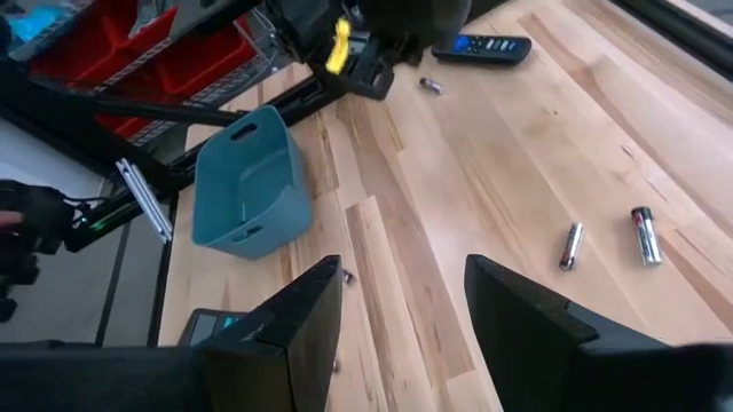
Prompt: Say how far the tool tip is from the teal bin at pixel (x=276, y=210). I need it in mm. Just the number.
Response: 346

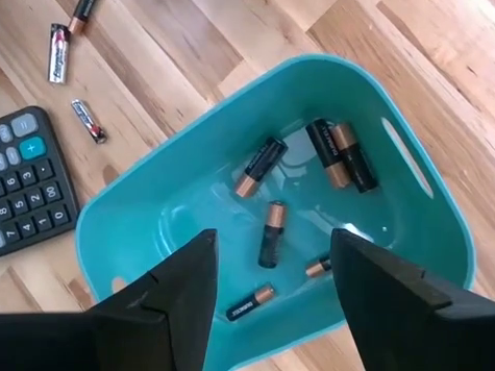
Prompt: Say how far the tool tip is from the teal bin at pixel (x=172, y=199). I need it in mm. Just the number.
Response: 181

